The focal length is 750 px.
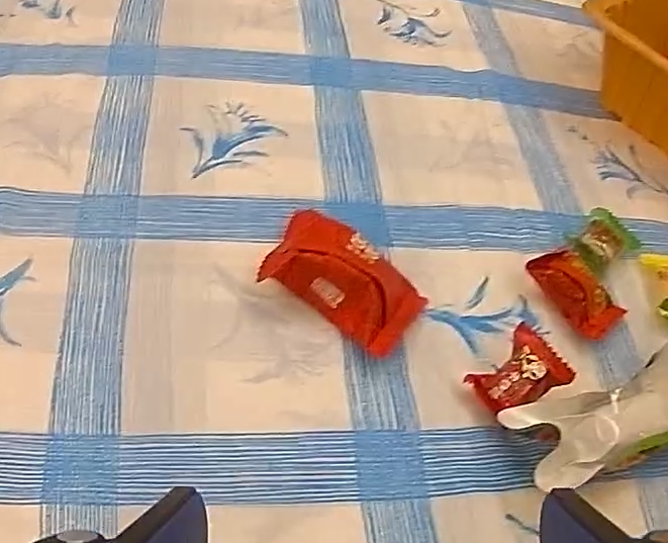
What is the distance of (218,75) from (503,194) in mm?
166

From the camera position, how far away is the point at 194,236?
32.6 centimetres

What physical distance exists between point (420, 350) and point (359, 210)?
3.12 inches

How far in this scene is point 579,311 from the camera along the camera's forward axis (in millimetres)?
323

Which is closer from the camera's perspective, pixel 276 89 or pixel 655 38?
pixel 276 89

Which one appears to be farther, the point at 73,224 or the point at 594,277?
the point at 594,277

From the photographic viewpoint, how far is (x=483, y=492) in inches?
10.61

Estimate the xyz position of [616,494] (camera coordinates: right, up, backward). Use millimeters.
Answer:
(113, -89, -277)

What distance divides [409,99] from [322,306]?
162mm

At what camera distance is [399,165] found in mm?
377

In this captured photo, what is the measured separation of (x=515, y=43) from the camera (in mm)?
478

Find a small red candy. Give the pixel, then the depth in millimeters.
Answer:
[519,378], 283 millimeters

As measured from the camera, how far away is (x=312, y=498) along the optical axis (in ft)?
0.847

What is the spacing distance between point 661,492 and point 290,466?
153 millimetres

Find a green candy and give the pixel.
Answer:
(600,237)

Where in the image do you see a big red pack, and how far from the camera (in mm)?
[341,282], 298 mm

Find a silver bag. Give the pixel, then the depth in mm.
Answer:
[598, 422], 271 mm

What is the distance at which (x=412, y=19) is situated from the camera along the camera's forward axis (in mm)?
474

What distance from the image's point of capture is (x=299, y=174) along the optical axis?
0.360 m

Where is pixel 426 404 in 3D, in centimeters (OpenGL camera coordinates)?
(3.6, -5.2, -29.1)
